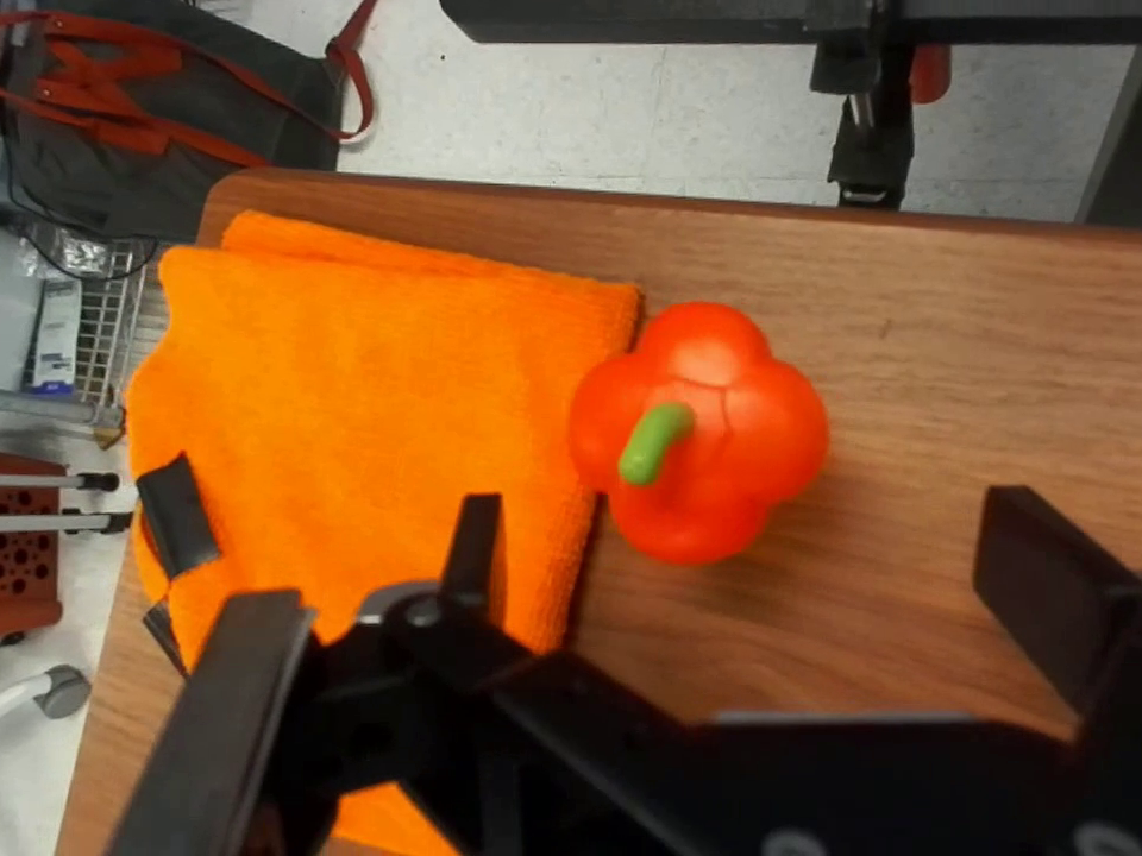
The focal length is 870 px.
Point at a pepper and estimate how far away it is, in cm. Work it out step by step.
Position in the image: (709, 433)
Edges: (612, 513), (775, 357)
Size in the image = sqrt((775 - 612)^2 + (513 - 357)^2) = 226 px
True size ≈ 4.6 cm
Depth = focal length * true size / size in the image = 870 * 4.6 / 226 = 17.7 cm
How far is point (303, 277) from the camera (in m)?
0.257
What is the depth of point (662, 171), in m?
1.048
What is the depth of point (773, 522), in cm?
22.1
